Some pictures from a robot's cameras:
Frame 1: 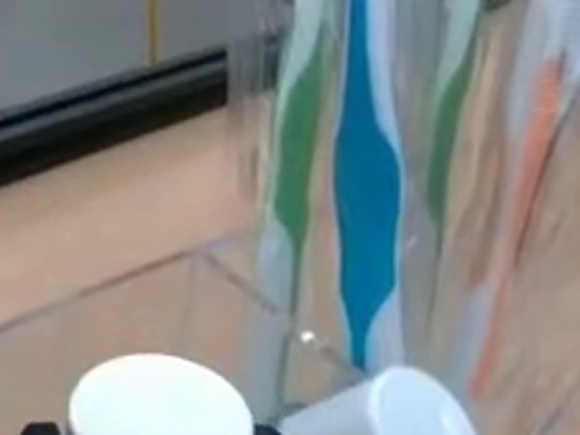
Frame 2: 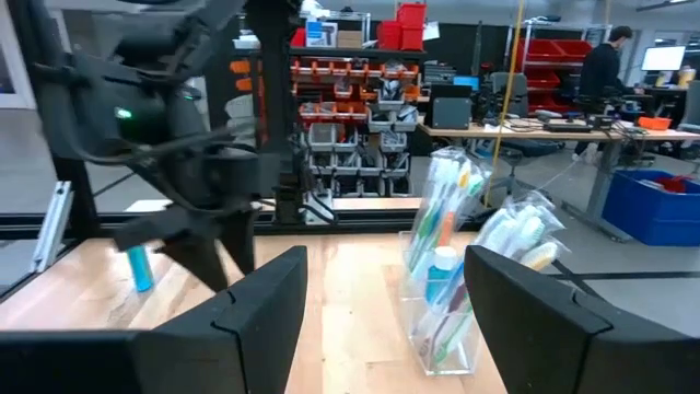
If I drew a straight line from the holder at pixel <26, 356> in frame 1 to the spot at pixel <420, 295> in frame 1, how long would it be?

114 mm or so.

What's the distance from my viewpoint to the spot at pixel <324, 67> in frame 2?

The camera is 2124 mm from the spot at pixel <324, 67> in frame 2.

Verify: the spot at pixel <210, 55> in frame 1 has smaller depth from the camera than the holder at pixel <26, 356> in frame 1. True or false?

False.

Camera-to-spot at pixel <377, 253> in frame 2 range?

Roughly 599 mm.

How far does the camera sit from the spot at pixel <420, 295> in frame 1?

175 mm.

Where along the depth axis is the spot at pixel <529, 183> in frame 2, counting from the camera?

It's roughly 3316 mm from the lens.

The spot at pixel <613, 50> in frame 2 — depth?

That's 3317 mm.

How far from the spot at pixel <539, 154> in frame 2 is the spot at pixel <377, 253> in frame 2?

About 2772 mm, straight-line.

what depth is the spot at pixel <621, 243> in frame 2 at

About 2444 mm.

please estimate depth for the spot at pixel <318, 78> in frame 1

154 mm from the camera.

